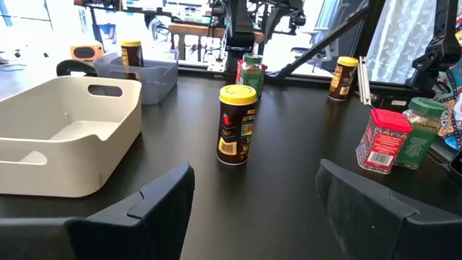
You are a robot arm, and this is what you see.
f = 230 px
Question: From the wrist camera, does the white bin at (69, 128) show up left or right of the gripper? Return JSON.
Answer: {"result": "left"}

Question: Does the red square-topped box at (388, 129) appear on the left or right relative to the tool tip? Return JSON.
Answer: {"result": "right"}

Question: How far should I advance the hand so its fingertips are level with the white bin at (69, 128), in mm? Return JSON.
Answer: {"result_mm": 290}

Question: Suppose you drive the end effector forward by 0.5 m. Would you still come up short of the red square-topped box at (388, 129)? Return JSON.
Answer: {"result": false}

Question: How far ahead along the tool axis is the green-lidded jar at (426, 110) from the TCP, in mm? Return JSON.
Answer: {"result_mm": 237}

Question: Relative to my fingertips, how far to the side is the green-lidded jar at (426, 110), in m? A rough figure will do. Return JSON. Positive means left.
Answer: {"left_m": -0.27}

